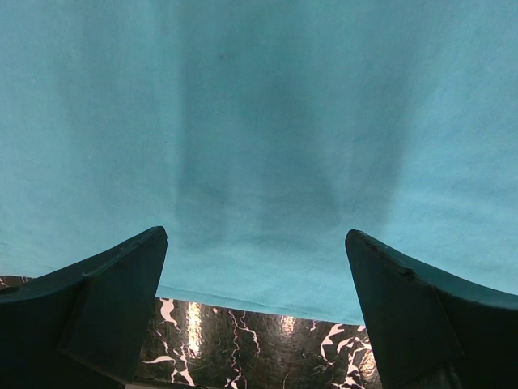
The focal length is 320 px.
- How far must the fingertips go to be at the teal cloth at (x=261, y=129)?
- I'd put it at 5.1 cm.
